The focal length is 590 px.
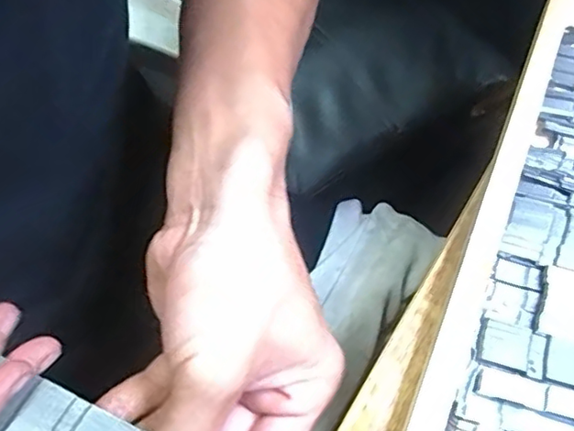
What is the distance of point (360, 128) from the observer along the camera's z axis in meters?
0.79

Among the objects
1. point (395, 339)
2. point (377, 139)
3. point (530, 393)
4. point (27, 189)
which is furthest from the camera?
point (377, 139)

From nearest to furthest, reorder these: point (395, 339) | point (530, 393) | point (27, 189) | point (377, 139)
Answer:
1. point (530, 393)
2. point (395, 339)
3. point (27, 189)
4. point (377, 139)

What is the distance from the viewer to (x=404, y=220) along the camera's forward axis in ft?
1.82

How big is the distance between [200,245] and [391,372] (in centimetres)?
9.4

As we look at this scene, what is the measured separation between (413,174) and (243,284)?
56.0 centimetres

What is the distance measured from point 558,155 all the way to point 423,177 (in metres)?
0.48

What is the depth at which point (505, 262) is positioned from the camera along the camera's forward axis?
24.9cm

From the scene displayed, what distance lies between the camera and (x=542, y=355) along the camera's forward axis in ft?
0.74

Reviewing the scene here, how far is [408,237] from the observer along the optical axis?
0.53 m

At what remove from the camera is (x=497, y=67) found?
0.78 meters

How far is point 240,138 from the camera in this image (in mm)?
261

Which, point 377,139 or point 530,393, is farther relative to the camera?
point 377,139

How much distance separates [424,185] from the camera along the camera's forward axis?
2.467 ft

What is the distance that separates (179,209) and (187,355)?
0.07 metres

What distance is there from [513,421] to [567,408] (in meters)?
0.02

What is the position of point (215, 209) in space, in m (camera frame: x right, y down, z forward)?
(-0.027, -0.003, 0.247)

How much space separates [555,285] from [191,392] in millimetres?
152

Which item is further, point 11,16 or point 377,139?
point 377,139

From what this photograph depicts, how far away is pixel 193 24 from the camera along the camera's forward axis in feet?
1.05

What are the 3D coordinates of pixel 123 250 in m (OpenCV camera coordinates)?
(-0.095, 0.020, 0.376)

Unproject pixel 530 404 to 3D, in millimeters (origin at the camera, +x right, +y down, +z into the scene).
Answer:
(95, 73, 219)
